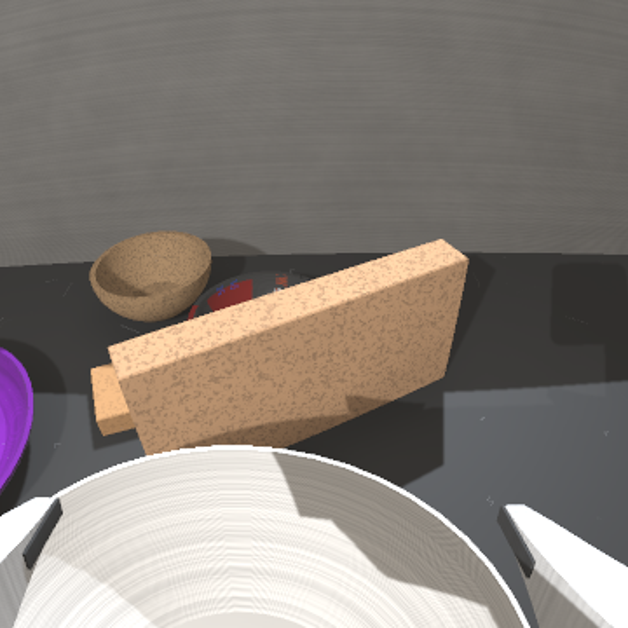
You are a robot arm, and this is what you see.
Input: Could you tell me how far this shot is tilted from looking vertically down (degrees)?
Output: 51 degrees
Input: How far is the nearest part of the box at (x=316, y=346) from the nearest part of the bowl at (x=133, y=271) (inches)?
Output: 4.1 inches
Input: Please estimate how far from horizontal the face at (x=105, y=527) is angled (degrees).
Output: 61 degrees
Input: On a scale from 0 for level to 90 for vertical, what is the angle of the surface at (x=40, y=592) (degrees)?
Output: 59 degrees
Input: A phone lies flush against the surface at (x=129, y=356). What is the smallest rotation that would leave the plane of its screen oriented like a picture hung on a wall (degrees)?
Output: 90 degrees
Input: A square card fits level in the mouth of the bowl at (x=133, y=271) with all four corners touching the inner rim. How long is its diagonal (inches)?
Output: 3.5 inches
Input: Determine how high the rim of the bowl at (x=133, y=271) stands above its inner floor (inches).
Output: 1.4 inches
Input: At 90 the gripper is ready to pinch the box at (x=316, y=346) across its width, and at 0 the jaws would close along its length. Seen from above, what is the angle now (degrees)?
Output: 26 degrees
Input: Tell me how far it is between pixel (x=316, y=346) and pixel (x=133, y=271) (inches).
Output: 9.0 inches
